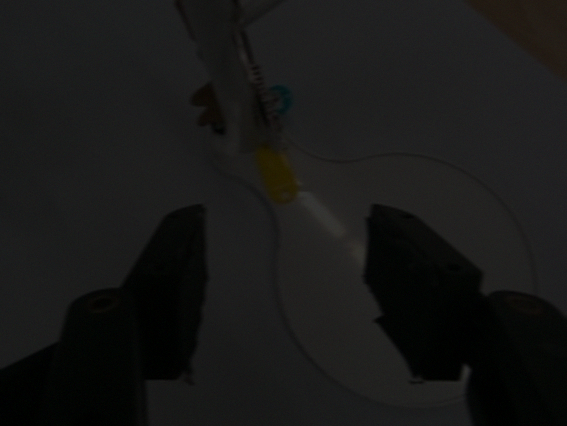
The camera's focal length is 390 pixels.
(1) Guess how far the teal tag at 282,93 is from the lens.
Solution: About 11.6 inches.
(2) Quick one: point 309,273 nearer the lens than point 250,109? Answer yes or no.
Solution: No.
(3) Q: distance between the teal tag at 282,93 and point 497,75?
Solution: About 6.5 inches.
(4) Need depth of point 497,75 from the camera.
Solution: About 12.0 inches.
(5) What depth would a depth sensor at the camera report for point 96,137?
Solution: About 12.2 inches.
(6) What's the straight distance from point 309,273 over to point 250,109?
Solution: About 4.6 inches.
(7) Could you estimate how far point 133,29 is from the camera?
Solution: About 13.0 inches.
